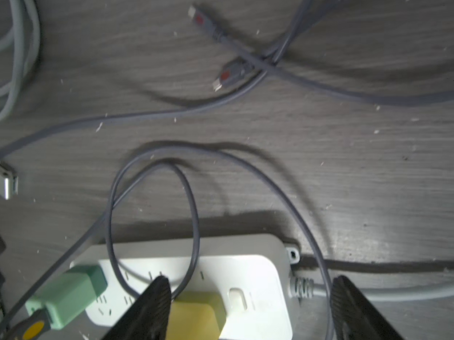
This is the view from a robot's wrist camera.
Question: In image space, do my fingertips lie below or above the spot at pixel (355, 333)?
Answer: above

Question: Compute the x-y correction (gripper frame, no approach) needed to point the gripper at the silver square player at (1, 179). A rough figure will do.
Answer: 0.30 metres to the left, then 0.07 metres down

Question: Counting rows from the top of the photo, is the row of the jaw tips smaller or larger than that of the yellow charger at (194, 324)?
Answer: smaller

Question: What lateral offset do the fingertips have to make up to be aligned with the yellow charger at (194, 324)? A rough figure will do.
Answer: 0.04 metres to the left

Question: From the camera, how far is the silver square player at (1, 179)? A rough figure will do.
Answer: 0.29 metres

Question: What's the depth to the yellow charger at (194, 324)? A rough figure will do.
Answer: 0.17 metres

